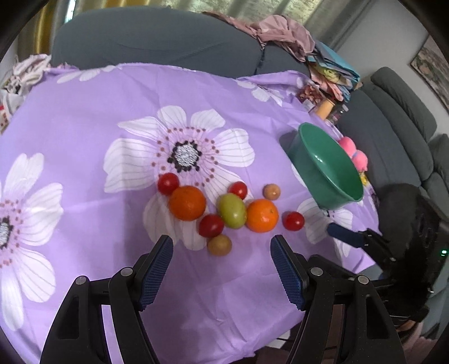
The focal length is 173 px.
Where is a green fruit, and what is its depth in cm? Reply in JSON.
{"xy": [232, 210], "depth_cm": 20.1}
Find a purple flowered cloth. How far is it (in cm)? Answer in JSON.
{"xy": [85, 134], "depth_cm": 18.8}
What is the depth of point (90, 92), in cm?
23.3
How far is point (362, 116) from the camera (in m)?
0.614
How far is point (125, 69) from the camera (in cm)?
31.4
